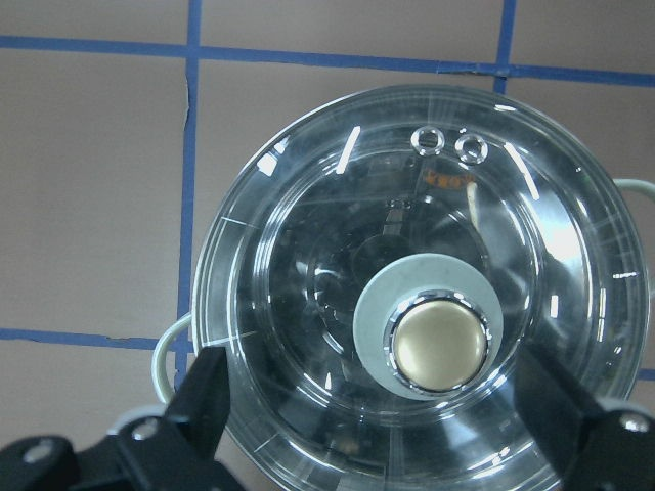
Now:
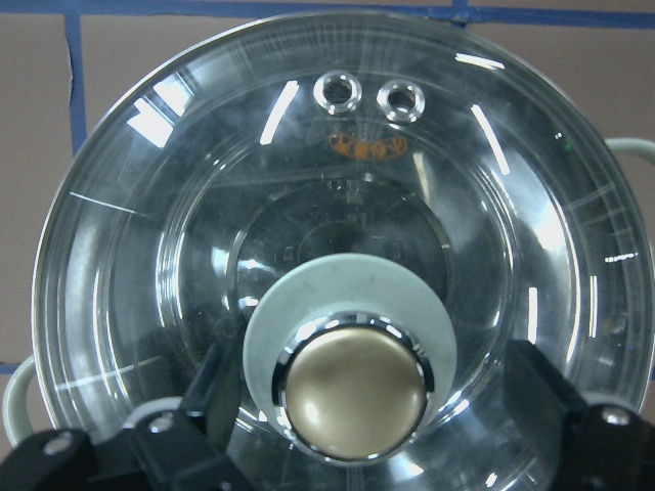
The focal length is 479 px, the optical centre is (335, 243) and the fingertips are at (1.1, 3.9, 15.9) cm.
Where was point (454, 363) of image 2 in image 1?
[501, 335]
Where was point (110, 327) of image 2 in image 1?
[236, 305]
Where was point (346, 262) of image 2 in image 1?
[430, 258]
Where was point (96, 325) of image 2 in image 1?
[229, 303]
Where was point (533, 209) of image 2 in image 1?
[557, 230]
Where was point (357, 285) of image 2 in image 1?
[437, 274]
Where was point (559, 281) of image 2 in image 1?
[575, 291]
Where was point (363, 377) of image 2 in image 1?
[445, 334]
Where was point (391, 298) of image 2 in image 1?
[461, 283]
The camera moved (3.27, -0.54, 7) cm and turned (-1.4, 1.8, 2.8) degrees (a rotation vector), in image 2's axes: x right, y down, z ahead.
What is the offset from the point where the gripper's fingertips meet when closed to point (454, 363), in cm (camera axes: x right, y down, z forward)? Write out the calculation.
In image 1: (501, 335)
Lens distortion: small
Without the rotation = (501, 335) rotated by (1.4, -1.8, -2.8) degrees = (488, 314)
Parallax in y = 314 - 363 = -49 px
Pixels from centre = 314 - 243 = 71 px
Depth = (focal length × move down - pixels from centre × move ahead) / parallax = (479 × (-0.54) - 71 × 7) / (-49) = (-258.66 - 497) / (-49) = -755.66 / (-49) = 15.4 cm
Right of the camera = (x - centre x) × depth / focal length = (454 - 335) × 15.4 / 479 = 3.8 cm
Down from the camera = (y - centre y) × depth / focal length = (363 - 243) × 15.4 / 479 = 3.9 cm
From the fingertips = (right, down, depth) - fingertips = (3.8, 3.9, 15.4) - (1.1, 3.9, 15.9) = (2.7, 0.0, -0.5) cm
Between the fingers? maybe
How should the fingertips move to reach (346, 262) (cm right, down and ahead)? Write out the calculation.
In image 1: (430, 258)
Lens distortion: small
Without the rotation = (430, 258) rotated by (1.4, -1.8, -2.8) degrees = (415, 242)
Parallax in x = 415 - 346 = 69 px
Pixels from centre = 415 - 335 = 80 px
Depth = (focal length × move right - pixels from centre × move ahead) / parallax = (479 × 3.27 - 80 × 7) / 69 = (1566.33 - 560) / 69 = 1006.33 / 69 = 14.6 cm
Right of the camera = (x - centre x) × depth / focal length = (346 - 335) × 14.6 / 479 = 0.3 cm
Down from the camera = (y - centre y) × depth / focal length = (262 - 243) × 14.6 / 479 = 0.6 cm
From the fingertips = (right, down, depth) - fingertips = (0.3, 0.6, 14.6) - (1.1, 3.9, 15.9) = (-0.8, -3.3, -1.3) cm
Between the fingers? no
